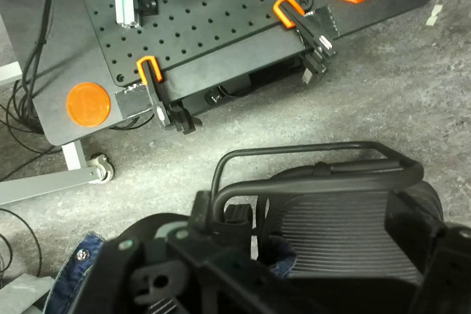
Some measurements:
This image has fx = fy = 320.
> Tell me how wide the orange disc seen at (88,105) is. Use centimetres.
About 7.1 centimetres.
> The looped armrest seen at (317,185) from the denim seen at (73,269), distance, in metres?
About 0.414 metres.
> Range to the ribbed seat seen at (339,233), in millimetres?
About 803 millimetres.
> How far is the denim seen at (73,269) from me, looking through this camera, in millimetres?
About 506 millimetres.
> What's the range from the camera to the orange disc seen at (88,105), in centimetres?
About 49.6 centimetres.
